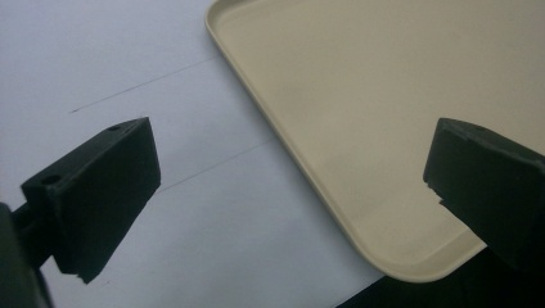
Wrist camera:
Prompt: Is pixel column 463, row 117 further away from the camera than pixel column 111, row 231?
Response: Yes

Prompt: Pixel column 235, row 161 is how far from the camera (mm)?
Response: 184 millimeters

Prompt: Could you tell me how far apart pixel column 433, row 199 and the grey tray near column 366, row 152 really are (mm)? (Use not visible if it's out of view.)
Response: not visible

